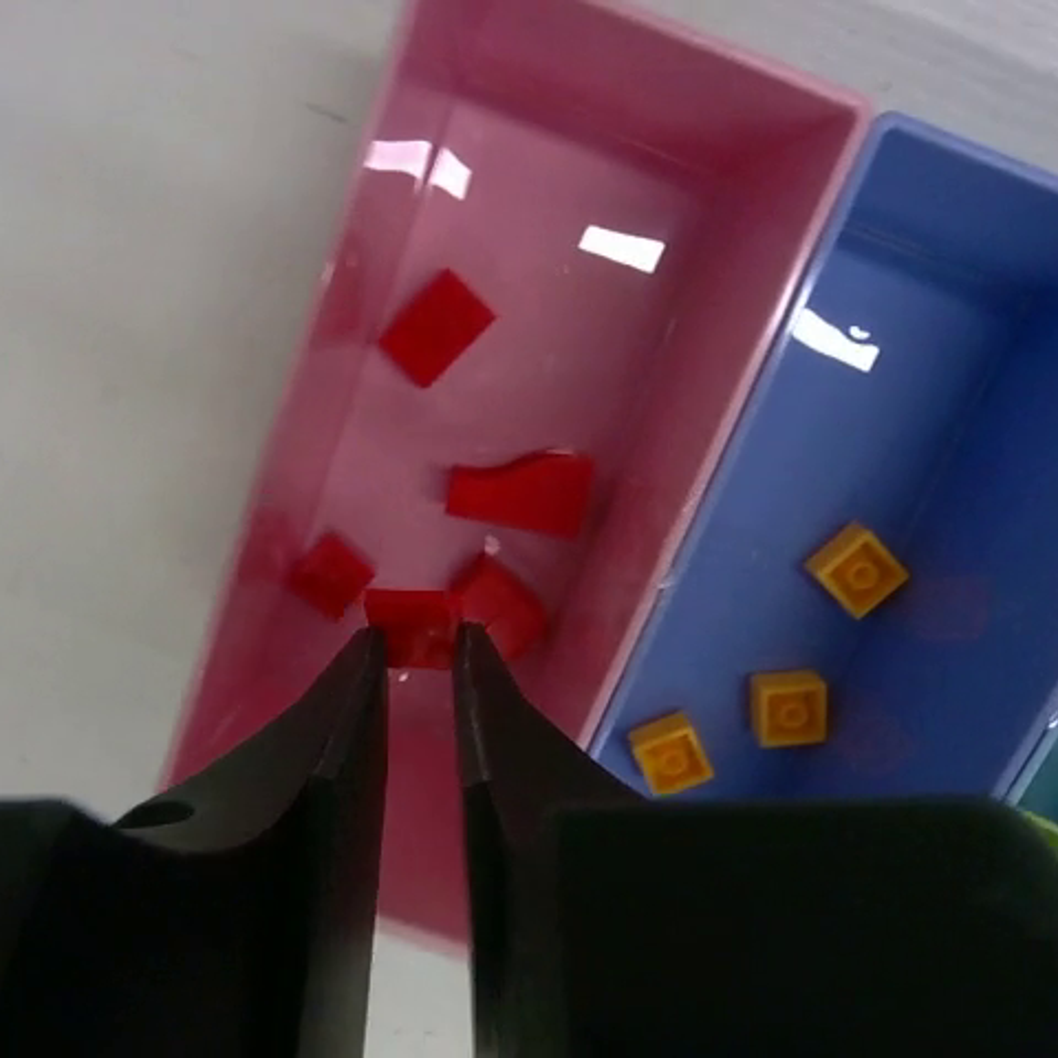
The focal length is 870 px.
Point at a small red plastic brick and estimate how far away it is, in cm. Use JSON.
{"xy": [441, 320], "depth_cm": 20.7}
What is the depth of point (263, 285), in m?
0.215
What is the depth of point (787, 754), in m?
0.231
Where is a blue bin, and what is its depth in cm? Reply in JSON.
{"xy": [951, 397], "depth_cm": 20.9}
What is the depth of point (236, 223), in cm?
21.2
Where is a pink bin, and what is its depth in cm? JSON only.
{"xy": [622, 177], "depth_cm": 20.2}
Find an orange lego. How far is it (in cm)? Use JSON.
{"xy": [854, 567], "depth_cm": 21.1}
